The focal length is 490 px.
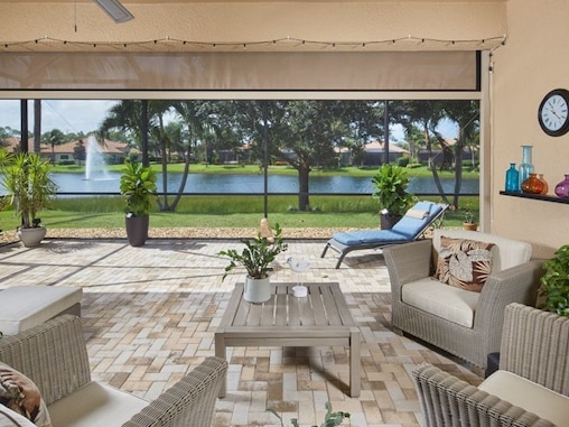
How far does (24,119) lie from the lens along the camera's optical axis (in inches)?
316

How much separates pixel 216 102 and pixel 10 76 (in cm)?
744

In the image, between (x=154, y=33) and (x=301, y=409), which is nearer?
(x=301, y=409)

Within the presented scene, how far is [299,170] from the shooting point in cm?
1320

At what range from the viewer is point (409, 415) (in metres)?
2.46

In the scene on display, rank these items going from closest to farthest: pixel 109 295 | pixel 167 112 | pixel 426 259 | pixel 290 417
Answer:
pixel 290 417 < pixel 426 259 < pixel 109 295 < pixel 167 112

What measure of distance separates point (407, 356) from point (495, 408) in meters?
1.81

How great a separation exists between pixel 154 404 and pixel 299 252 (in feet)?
19.3

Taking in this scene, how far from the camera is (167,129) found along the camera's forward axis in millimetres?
12615

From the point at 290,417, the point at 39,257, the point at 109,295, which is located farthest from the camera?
the point at 39,257

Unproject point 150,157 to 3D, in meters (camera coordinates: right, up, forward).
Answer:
(-3.54, 1.48, 12.89)

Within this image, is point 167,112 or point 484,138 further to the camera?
point 167,112

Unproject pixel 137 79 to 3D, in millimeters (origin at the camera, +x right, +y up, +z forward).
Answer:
(-1688, 1540, 5584)

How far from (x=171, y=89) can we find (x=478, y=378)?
4254 millimetres

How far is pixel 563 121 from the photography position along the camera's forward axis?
3881 millimetres

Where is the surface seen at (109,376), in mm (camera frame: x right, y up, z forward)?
(-1067, -988, 2961)

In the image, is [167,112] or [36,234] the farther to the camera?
[167,112]

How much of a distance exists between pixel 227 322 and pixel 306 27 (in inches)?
134

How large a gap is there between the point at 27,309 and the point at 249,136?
10390mm

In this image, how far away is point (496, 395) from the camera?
1.94 metres

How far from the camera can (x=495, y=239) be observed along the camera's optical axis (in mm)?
3370

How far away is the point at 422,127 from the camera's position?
12.7 m

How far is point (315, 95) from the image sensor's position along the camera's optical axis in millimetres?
5405
